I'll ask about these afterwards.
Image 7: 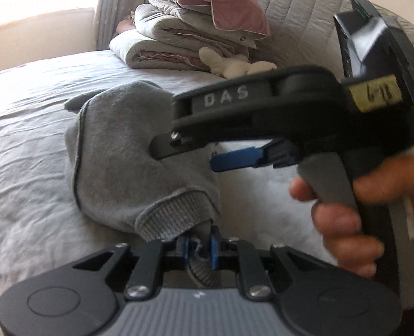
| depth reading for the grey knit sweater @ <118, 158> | 14.2cm |
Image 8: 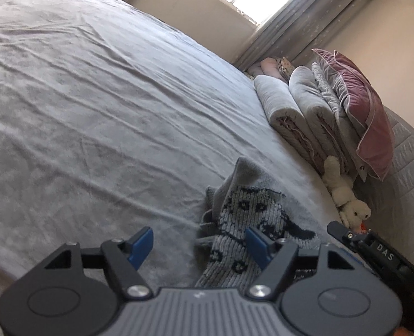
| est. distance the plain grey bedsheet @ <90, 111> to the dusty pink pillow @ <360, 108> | 75.2cm |
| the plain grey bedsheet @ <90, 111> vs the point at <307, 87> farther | the point at <307, 87> |
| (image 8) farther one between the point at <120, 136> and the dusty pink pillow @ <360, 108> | the dusty pink pillow @ <360, 108> |
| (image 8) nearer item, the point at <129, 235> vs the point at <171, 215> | the point at <129, 235> |
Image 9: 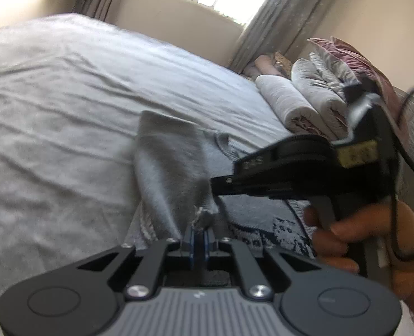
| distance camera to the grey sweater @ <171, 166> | 19.7cm |
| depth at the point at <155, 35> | 184.4cm |
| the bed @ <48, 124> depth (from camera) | 18.6cm |
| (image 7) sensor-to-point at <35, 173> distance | 19.4cm |
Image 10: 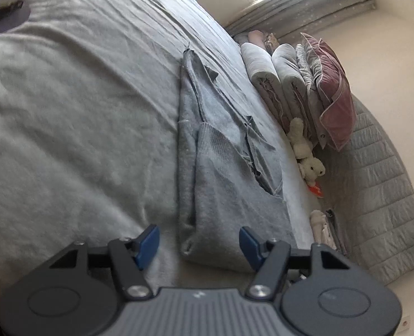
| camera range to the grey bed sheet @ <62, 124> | 11.2cm |
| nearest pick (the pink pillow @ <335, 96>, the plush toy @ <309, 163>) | the pink pillow |
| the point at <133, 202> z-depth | 13.9cm |
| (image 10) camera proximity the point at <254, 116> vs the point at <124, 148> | the point at <124, 148> |
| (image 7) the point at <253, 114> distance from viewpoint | 8.1cm |
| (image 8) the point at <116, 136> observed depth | 23.0cm |
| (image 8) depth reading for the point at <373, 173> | 72.8cm |
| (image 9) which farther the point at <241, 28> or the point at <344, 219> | the point at <241, 28> |
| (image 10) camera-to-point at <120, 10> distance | 24.0cm |
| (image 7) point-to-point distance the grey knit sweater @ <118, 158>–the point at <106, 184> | 2.2cm |
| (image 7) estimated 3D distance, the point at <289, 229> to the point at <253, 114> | 17.4cm |
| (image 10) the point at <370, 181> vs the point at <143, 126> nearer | the point at <143, 126> |
